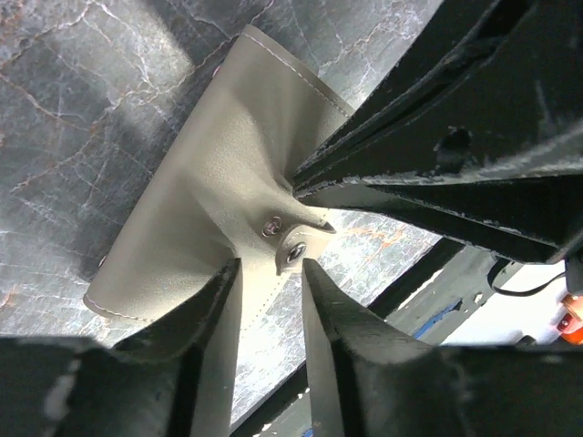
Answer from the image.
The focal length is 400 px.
[request] What distance is the spot at column 326, row 313 from the camera at?
[reply] about 94mm
[request] What's the depth of the spot at column 149, row 95 in this frame?
[reply] about 116mm
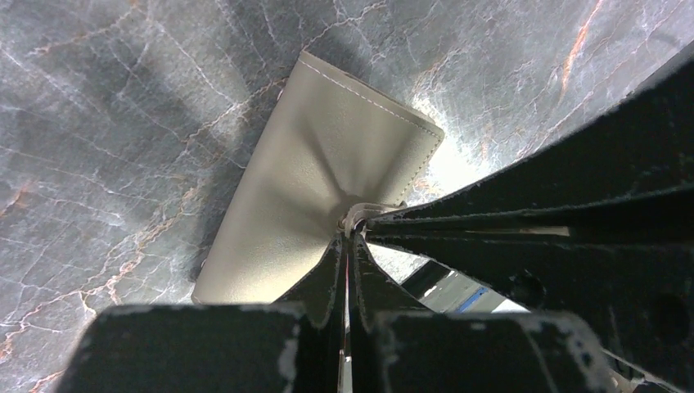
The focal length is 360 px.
[request] What distance is the spot at column 25, row 246 from the camera at?
[reply] about 107mm
[request] What's the depth of the spot at column 6, row 151 in this frame?
[reply] about 93mm
